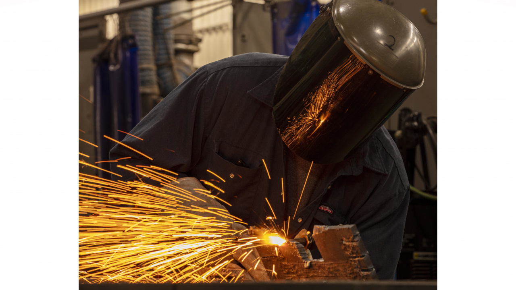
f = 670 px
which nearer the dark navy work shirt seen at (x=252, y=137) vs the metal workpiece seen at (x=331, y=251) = metal workpiece
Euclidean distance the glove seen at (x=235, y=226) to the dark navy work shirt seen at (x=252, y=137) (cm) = 22.7
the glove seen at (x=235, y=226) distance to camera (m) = 1.316
